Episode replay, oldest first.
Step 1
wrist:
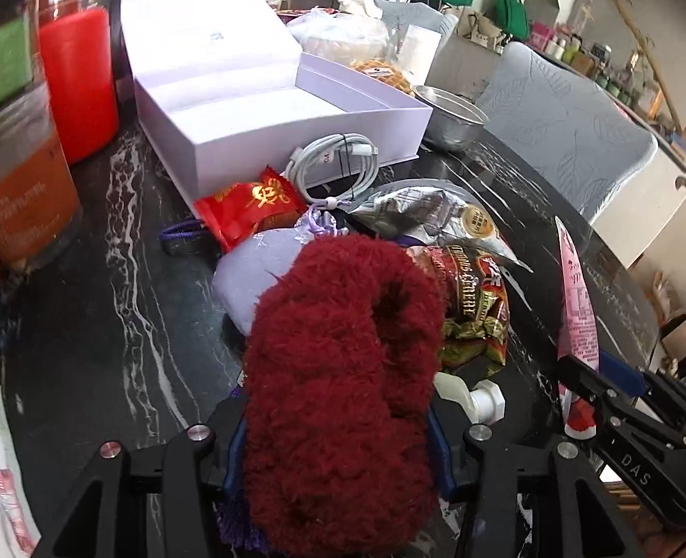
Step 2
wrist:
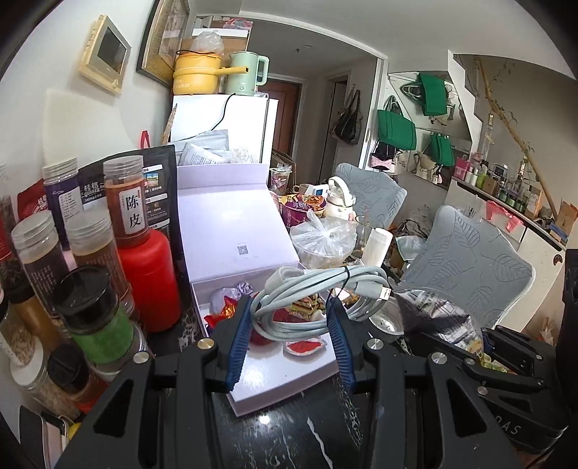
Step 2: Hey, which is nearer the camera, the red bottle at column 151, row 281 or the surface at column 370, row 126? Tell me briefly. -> the red bottle at column 151, row 281
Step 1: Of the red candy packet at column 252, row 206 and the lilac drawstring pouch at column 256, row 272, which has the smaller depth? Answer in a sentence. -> I'd say the lilac drawstring pouch.
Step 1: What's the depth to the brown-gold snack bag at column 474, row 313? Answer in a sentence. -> I'd estimate 128 mm.
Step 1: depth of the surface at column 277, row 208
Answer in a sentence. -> The surface at column 277, row 208 sits about 159 mm away.
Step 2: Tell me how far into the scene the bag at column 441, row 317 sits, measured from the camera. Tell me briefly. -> Depth: 114 mm.
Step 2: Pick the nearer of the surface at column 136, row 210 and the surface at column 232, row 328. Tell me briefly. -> The surface at column 232, row 328.
